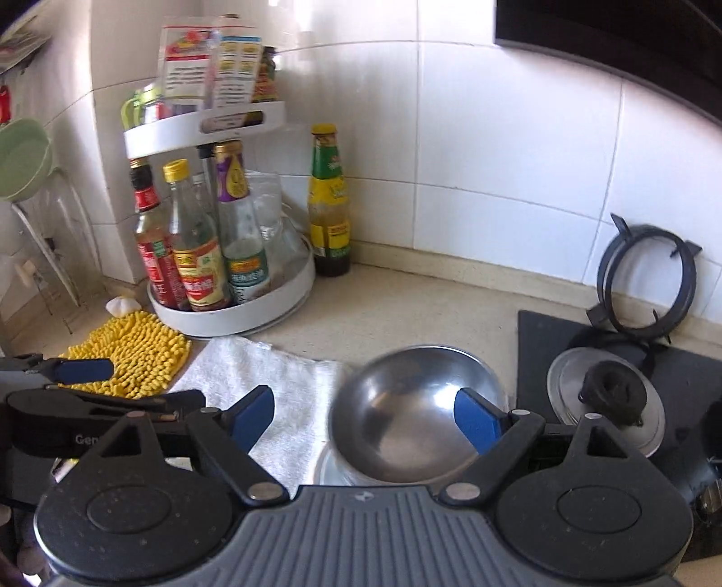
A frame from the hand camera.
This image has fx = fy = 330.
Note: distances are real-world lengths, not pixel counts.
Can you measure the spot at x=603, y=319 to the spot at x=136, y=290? About 82.1 cm.
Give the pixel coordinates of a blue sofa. I can't answer that: there isn't a blue sofa in the photo.
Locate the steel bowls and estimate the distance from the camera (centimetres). x=412, y=408, 23.0 cm
